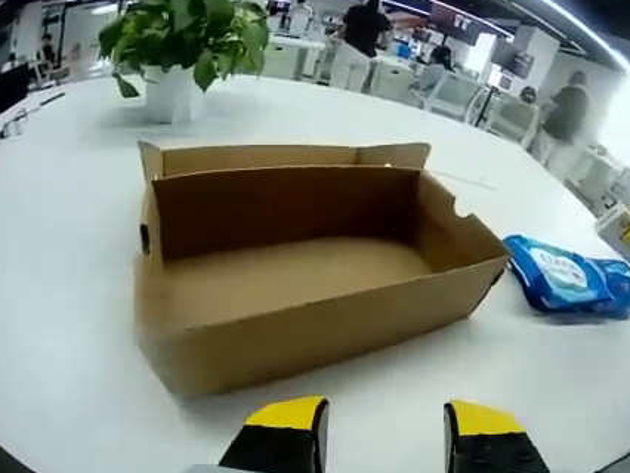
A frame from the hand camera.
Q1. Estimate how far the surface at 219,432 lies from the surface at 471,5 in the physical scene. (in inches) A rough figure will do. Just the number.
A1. 251

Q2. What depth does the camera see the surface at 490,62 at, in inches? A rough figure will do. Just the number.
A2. 103

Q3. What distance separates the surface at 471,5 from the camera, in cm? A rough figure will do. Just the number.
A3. 397

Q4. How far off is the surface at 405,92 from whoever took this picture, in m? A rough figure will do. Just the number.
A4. 2.69

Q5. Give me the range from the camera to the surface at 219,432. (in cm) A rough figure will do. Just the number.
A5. 18

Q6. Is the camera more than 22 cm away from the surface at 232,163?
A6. yes

